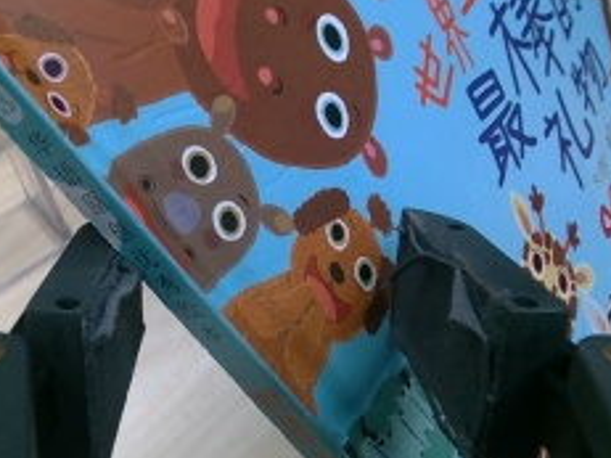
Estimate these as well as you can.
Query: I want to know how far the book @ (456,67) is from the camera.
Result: 14.6 cm.
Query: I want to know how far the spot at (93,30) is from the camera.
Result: 7.0 cm.
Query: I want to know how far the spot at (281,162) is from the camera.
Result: 8.9 cm.
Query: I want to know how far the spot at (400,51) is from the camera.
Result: 12.3 cm.
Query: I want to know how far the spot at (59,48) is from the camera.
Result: 6.6 cm.
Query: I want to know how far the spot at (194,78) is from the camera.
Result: 8.0 cm.
